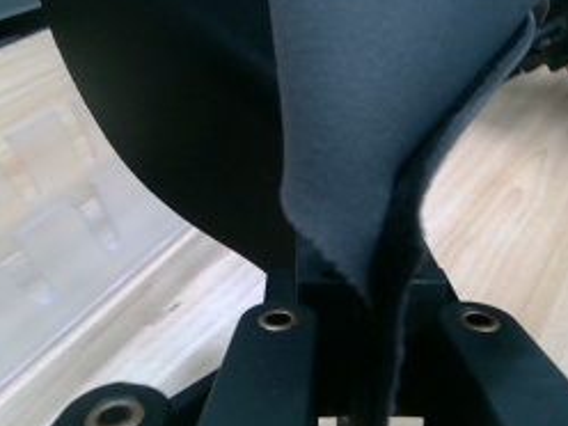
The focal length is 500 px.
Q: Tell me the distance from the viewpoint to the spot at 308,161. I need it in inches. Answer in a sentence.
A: It's roughly 2.8 in from the lens.
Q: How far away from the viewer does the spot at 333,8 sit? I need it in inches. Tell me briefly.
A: 2.5 in or so.
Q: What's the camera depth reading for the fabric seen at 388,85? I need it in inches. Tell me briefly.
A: 2.6 in.
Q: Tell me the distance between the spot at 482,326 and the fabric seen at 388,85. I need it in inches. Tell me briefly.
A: ~1.5 in
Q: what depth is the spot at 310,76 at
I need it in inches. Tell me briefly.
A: Depth: 2.7 in.
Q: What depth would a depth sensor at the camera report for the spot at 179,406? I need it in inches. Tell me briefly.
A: Close to 2.6 in.
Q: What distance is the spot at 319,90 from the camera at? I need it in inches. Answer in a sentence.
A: I'd say 2.7 in.
